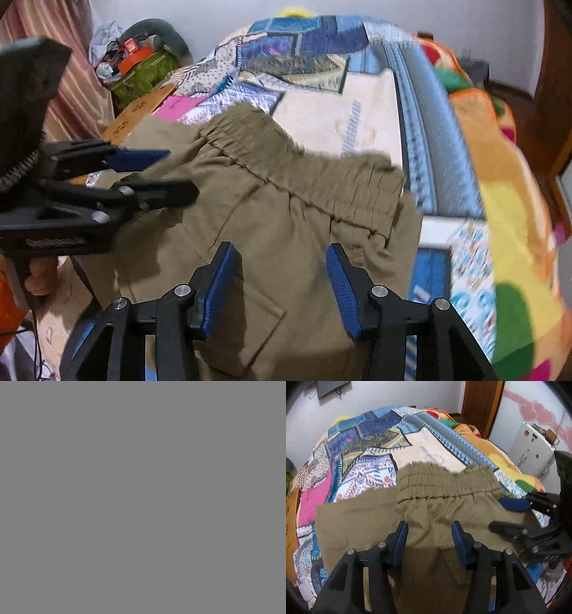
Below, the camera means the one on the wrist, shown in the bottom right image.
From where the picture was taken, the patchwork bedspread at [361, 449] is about 23.2 centimetres away.
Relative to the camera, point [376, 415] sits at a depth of 43.3 centimetres.
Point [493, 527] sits 11.1 centimetres from the camera.
